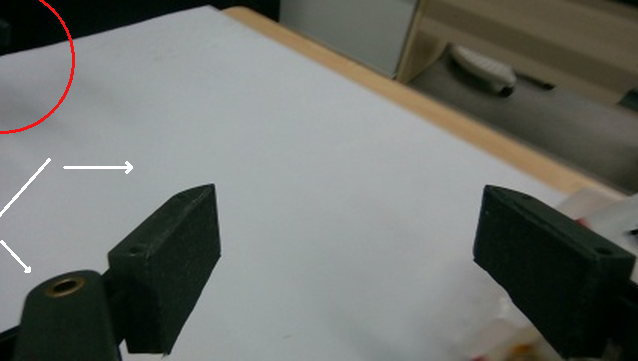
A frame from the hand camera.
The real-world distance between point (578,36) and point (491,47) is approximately 27.0 centimeters.
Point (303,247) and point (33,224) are 23.4 centimeters apart.
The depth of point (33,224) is 28.0 centimeters.
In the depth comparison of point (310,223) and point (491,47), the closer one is point (310,223).
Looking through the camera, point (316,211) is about 32.6 centimeters away.
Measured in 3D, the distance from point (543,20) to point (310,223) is 127.0 centimeters.
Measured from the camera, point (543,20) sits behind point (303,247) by 82.1 centimeters.
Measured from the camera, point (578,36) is 108.3 centimeters away.
